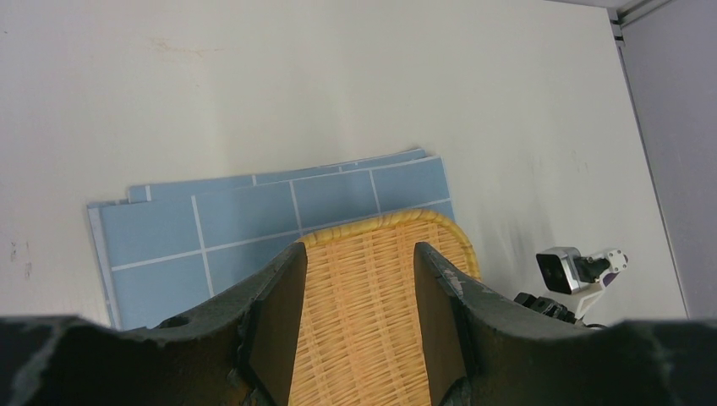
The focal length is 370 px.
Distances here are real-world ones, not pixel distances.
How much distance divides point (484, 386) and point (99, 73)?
346 mm

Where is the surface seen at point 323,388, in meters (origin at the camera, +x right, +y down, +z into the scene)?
(-0.035, 0.157, 0.309)

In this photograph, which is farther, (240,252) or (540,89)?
(540,89)

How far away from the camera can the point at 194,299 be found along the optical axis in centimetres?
28.8

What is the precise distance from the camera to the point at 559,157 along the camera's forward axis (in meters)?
0.491

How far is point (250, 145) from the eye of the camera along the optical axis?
1.064 feet

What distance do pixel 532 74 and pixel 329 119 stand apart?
1.014 feet

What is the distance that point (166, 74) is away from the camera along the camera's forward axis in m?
0.305

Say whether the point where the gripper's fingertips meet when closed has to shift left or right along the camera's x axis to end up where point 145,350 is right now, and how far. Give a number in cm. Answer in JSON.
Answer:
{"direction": "left", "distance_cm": 2.3}

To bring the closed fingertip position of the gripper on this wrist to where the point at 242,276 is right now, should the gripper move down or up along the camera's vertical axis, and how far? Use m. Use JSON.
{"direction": "down", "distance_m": 0.042}

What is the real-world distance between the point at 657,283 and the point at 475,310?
630 millimetres

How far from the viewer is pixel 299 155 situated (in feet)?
1.120

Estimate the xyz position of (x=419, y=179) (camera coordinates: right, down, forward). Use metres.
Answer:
(0.059, -0.026, 0.390)

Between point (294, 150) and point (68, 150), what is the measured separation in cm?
17.1

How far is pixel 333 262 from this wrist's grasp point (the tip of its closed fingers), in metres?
0.175

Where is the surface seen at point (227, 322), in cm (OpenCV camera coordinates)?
(-2.7, 2.3, 7.1)

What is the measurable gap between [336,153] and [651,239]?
0.516 metres

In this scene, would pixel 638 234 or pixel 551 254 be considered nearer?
pixel 551 254

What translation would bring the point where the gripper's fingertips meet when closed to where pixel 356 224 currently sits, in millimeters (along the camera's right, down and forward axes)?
(-5, -2, 152)

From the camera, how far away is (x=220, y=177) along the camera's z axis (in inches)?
12.19

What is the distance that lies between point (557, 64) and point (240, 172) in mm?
467

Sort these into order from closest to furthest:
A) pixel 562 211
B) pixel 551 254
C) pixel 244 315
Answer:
pixel 244 315 < pixel 551 254 < pixel 562 211

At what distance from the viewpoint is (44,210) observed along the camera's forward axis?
25.8 centimetres

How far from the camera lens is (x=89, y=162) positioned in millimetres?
273

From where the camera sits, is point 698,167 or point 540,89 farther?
point 698,167

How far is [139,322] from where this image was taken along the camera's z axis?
0.270 metres

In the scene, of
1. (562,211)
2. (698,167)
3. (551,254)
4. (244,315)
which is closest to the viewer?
(244,315)
